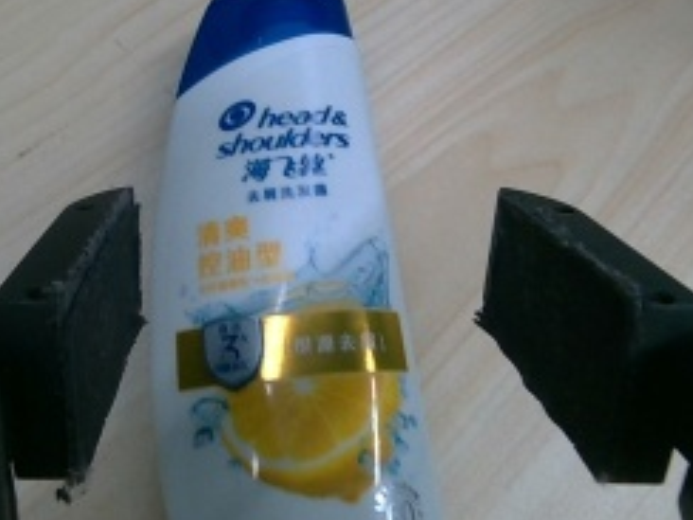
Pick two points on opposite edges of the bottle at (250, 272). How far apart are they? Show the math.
Physical size ~ 5.7 cm
Endpoints: (155, 289), (393, 247)
Apparent size = sqrt((393 - 155)**2 + (289 - 247)**2) = 242 px
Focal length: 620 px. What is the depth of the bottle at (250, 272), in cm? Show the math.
Depth = focal length * physical size / apparent size = 620 * 5.7 / 242 = 14.6 cm
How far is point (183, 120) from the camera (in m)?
0.161
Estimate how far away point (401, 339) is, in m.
0.137
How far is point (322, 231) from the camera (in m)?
0.141
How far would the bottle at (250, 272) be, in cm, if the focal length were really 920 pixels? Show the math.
Depth = focal length * physical size / apparent size = 920 * 5.7 / 242 = 21.7 cm
